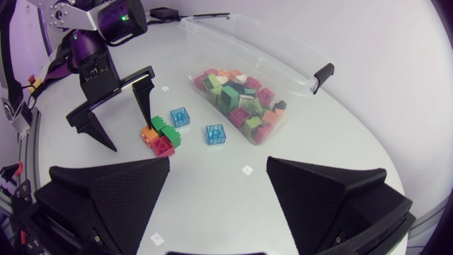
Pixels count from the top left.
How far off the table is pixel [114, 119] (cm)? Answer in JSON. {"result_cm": 0.0}
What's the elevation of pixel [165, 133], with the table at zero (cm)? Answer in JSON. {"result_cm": 3.1}
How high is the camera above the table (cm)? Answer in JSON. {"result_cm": 26.1}
